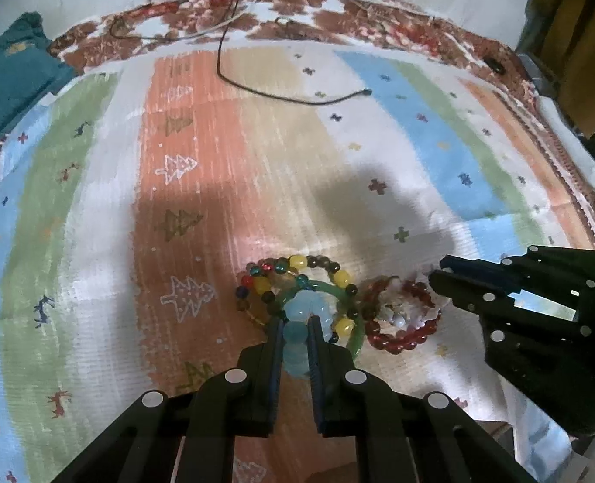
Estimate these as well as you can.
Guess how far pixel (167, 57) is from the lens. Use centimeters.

33.3 cm

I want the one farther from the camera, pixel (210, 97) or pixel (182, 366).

pixel (210, 97)

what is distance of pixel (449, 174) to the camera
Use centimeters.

28.9 cm

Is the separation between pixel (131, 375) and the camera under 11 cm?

no

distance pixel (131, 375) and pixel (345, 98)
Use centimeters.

38.6 cm

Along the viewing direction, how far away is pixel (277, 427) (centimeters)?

14.9 cm

